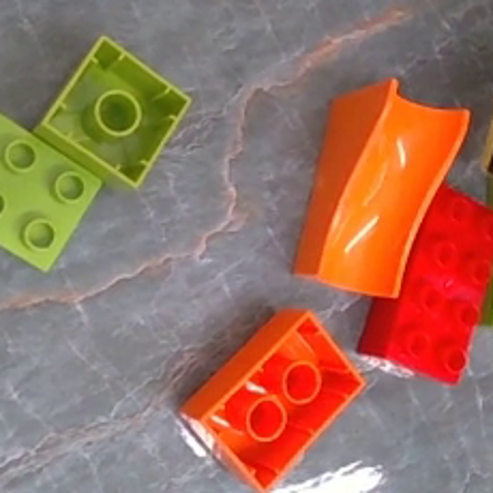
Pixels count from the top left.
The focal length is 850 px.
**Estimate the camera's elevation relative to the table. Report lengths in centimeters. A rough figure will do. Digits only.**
25

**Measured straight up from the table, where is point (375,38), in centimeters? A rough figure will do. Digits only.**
0

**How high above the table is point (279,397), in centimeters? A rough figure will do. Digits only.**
2

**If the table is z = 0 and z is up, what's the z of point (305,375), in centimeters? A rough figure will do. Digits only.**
2

